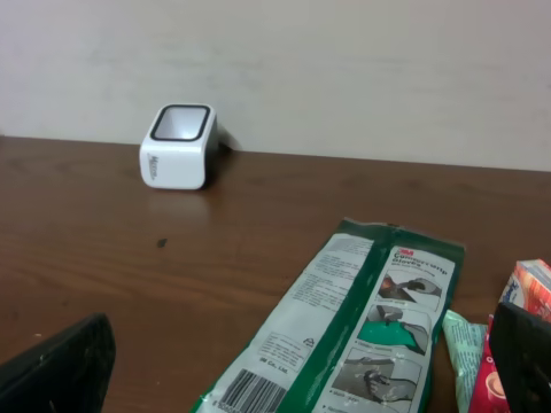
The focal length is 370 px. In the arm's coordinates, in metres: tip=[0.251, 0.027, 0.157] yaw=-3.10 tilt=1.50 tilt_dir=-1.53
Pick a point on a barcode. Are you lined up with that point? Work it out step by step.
Barcode: at (254, 395)
Spot straight below the gripper: below the picture
Error right in the picture: about -0.027 m
Error up in the picture: about 0.085 m
Picture right, in the arm's axes = (cos(yaw), sin(yaw)) = (cos(-3.10), sin(-3.10)) = (-0.999, -0.042)
Picture up, in the arm's axes = (-sin(yaw), cos(yaw)) = (0.042, -0.999)
Move = error right * picture right + error up * picture up = -0.027 * (-0.999, -0.042) + 0.085 * (0.042, -0.999) = (0.031, -0.084) m
Target = tip + move = (0.251, 0.027) + (0.031, -0.084) = (0.282, -0.057) m
Distance to move = sqrt(0.031^2 + (-0.084)^2) = 0.090 m
Lined up (within 0.02 m)? 0.090 >= 0.02, so no
